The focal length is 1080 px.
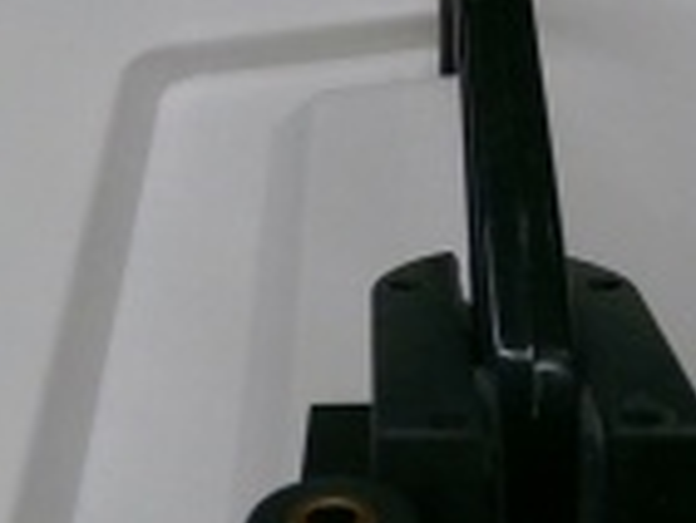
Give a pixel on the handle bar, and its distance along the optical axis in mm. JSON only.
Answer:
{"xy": [501, 120], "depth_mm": 96}

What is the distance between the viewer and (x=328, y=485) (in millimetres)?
74

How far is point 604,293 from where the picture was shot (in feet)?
0.312

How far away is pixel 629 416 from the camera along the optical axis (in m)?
0.074

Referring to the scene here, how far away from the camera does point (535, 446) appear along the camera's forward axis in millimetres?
83

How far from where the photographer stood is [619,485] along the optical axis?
7.3 cm
